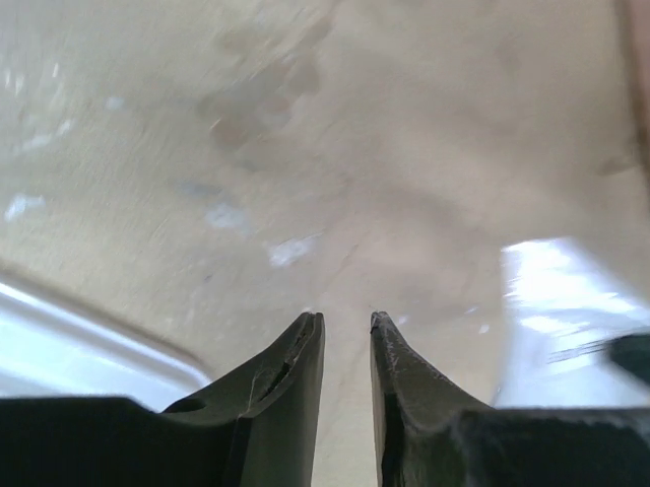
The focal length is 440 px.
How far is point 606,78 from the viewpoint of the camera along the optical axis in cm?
27.1

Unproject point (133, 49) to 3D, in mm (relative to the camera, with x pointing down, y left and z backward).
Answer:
(-74, 72, -172)

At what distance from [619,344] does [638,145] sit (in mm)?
246

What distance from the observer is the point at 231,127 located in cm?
19.3

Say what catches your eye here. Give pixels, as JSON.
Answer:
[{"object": "packet", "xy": [562, 304]}]

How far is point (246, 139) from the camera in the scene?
0.647ft

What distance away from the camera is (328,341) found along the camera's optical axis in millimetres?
244

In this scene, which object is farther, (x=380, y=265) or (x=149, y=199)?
(x=380, y=265)

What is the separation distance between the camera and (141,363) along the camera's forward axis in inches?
7.69

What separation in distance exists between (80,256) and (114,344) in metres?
0.039

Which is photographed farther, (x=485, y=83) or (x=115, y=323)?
(x=485, y=83)

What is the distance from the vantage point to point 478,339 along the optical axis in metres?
0.292

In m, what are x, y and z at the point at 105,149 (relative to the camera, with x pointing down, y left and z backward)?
(-0.037, 0.085, -0.178)

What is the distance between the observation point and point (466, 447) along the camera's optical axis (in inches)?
1.24

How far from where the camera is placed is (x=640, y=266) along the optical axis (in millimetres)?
347

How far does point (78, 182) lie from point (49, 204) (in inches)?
0.53

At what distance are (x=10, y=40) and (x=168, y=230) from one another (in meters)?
0.083

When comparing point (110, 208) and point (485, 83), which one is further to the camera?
point (485, 83)
